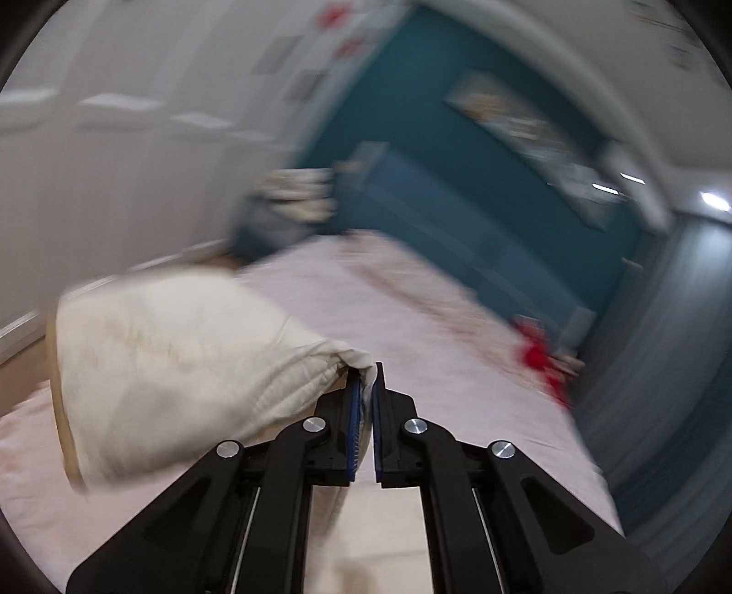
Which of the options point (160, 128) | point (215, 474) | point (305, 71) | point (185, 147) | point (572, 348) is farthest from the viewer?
point (572, 348)

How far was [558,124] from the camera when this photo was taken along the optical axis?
1.377 metres

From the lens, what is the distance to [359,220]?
1.588 m

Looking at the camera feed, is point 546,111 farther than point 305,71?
Yes

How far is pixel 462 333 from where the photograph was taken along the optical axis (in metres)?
1.313

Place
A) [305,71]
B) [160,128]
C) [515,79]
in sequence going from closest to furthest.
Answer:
[160,128]
[305,71]
[515,79]

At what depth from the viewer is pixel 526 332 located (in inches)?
60.89

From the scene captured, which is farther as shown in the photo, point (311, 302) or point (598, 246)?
point (598, 246)

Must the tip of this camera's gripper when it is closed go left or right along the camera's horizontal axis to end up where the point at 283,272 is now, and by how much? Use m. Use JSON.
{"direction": "left", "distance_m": 0.248}

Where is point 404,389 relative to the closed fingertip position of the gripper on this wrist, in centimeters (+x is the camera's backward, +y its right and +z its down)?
(-55.7, 9.9, 20.2)

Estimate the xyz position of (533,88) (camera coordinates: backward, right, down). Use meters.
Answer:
(-1.321, 1.200, -1.492)

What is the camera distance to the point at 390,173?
1526mm

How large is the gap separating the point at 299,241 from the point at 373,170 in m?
0.592

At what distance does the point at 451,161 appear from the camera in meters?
1.585

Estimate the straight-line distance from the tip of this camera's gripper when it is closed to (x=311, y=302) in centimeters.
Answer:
65.8

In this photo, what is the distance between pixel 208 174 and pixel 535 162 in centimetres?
195.4

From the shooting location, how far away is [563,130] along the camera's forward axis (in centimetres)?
138.3

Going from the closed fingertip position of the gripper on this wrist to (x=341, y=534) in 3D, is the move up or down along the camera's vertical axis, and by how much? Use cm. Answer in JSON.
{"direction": "down", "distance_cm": 29.6}

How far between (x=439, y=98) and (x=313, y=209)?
1.131 meters

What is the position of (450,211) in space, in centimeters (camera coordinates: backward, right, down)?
(-155.8, 50.1, -50.4)

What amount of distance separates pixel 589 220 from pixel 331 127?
6.451 ft

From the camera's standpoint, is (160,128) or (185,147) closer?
(160,128)

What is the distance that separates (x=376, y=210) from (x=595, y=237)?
168.4 centimetres

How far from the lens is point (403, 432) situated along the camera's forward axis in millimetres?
75

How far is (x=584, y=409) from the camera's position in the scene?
1505 mm

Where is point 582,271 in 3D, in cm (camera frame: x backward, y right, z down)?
(-166.4, 164.1, -18.9)

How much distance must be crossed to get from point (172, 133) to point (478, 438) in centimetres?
136.8
